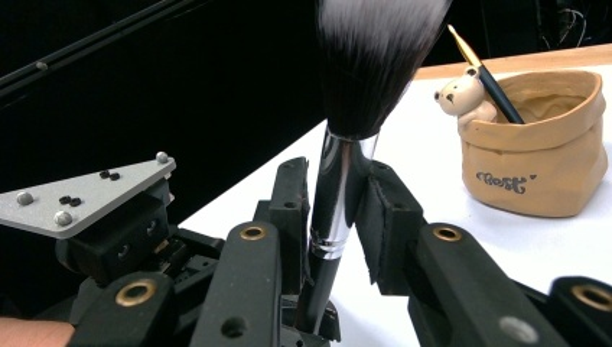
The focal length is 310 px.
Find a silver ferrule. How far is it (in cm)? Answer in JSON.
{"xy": [347, 155], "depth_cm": 8.4}
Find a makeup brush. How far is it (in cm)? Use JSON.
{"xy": [360, 74], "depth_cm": 7.0}
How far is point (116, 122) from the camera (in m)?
0.78
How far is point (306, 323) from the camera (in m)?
0.13
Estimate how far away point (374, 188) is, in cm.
8.6
